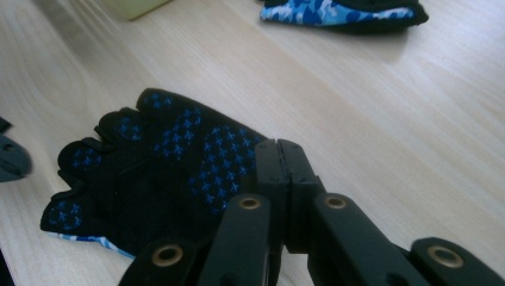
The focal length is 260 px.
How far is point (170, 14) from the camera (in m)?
0.197
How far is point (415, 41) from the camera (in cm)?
18.5
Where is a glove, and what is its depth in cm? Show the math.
Location: (153, 178)
Endpoints: (128, 256), (178, 95)
Span in pixels = √((178 − 128)² + (256 − 95)²) = 169 px
True span ≈ 8.6 cm
Distance from the camera = focal length × true span / span in pixels = 260 × 8.6 / 169 = 13.2 cm
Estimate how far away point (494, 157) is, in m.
0.146
